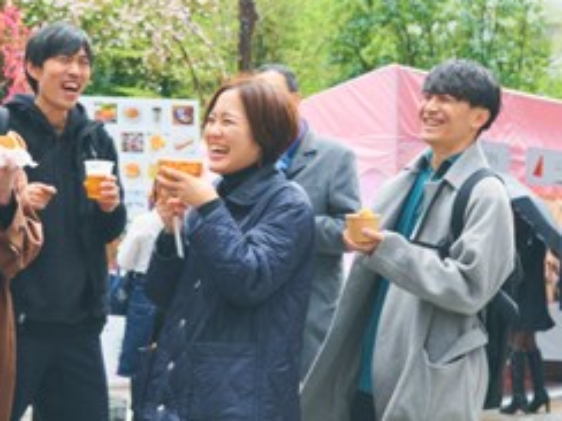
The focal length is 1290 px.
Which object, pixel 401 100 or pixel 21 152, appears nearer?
pixel 21 152

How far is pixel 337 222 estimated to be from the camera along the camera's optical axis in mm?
4860

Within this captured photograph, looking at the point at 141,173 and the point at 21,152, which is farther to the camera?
the point at 141,173

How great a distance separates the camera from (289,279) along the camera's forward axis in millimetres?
3500

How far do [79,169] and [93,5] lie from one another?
20.8m

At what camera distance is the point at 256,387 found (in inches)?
133

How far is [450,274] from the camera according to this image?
3.95 meters

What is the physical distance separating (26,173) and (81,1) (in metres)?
21.7

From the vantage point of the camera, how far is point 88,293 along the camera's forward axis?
4390 millimetres

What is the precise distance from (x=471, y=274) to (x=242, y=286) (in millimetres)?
942

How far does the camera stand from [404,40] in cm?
2034

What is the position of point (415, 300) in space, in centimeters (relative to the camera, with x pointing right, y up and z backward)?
(43, -28, -412)

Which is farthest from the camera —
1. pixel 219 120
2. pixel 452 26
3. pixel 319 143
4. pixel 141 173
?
pixel 452 26

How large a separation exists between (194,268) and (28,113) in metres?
1.26

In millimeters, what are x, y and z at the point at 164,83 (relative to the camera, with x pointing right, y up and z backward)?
(-2263, 2464, -24869)

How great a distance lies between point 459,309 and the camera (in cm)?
397

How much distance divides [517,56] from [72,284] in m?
17.7

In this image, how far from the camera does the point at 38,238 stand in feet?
13.5

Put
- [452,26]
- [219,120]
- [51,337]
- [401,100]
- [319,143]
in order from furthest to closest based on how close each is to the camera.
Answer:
[452,26]
[401,100]
[319,143]
[51,337]
[219,120]

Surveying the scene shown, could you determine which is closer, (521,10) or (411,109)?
(411,109)

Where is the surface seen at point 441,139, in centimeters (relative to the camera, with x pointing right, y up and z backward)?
(54, 24, -435)

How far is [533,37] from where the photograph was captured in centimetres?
2164

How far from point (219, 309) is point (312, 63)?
71.2ft
